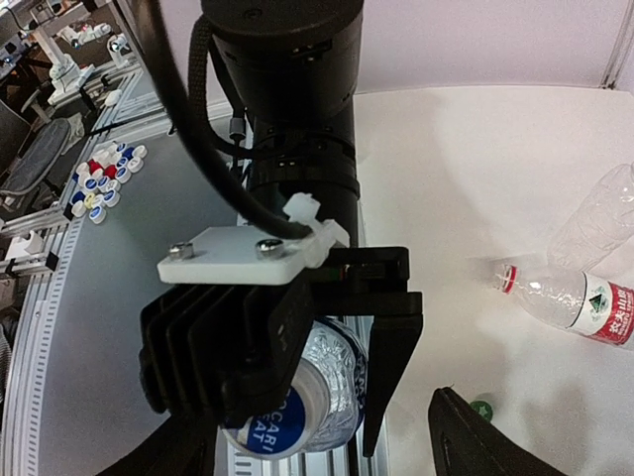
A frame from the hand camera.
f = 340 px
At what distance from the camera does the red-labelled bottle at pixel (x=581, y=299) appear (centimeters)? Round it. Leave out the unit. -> 28
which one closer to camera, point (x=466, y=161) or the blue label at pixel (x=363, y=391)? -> blue label at pixel (x=363, y=391)
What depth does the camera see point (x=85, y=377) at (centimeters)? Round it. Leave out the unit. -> 38
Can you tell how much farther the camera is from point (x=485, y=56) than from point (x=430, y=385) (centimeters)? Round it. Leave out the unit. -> 24
